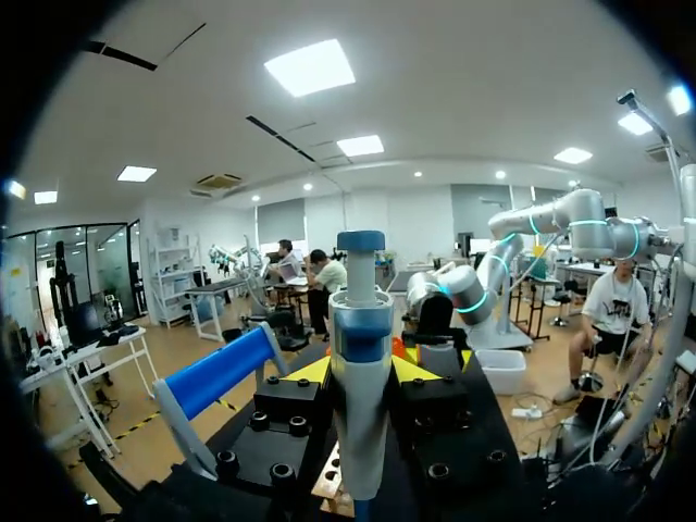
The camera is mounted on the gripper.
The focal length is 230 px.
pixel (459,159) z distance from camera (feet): 11.3
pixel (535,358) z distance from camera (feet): 5.7
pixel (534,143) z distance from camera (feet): 7.6
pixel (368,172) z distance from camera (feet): 13.6
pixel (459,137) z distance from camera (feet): 8.8
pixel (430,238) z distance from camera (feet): 17.3
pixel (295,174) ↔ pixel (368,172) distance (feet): 4.6
